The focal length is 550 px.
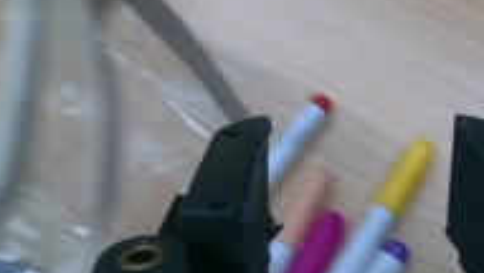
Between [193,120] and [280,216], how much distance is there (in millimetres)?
81

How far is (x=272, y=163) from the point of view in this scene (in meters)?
0.304

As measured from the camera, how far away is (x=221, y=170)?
8.6 cm

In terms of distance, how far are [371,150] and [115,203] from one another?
0.149m

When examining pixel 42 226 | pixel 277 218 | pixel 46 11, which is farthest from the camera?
pixel 42 226

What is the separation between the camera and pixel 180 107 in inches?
13.49

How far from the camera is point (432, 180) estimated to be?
0.973 feet

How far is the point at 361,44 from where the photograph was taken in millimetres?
338

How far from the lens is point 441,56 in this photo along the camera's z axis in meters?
0.325

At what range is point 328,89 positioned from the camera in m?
0.330

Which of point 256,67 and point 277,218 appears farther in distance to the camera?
point 256,67

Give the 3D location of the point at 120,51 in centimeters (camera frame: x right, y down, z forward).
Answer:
(-7.7, -5.5, 36.7)

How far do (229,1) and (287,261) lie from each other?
0.180 meters

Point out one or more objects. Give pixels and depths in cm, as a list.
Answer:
- markers (403, 170): 28.6 cm

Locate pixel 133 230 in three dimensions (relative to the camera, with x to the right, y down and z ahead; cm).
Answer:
(-5.9, 5.2, 31.7)

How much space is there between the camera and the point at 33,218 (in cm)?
33.0

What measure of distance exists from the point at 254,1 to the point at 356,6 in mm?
67

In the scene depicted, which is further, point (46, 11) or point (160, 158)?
point (160, 158)
